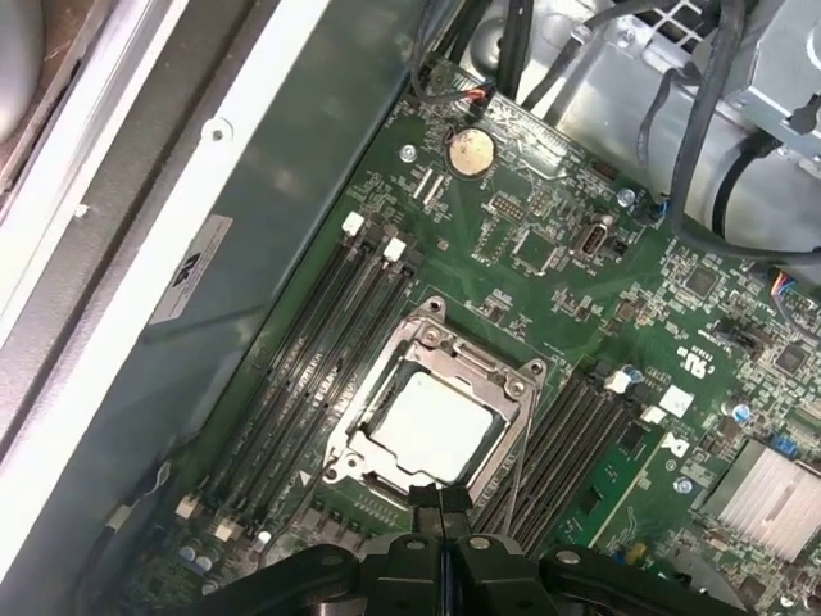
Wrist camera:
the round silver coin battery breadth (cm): 2.1
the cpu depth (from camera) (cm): 23.5
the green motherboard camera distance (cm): 23.5
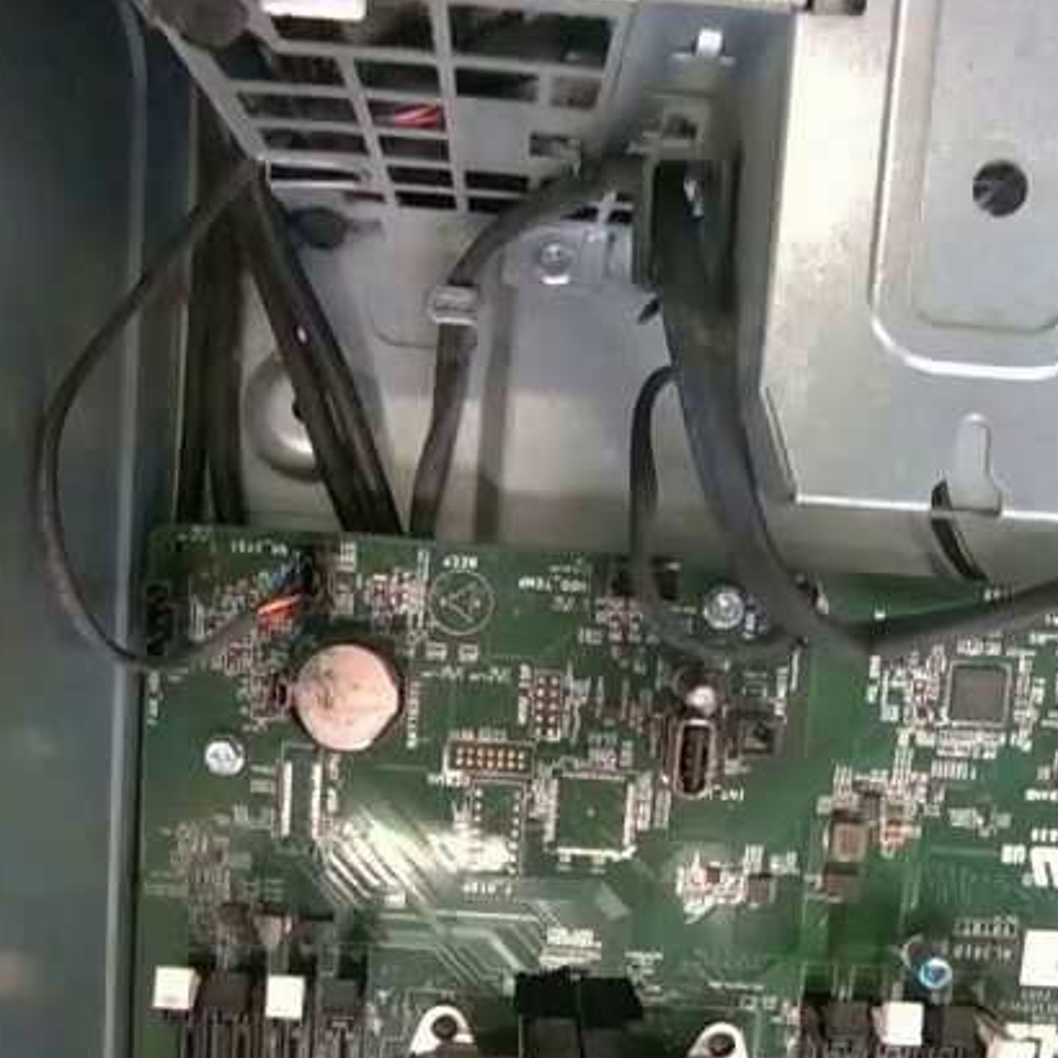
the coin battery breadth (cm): 2.0
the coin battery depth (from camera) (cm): 19.4
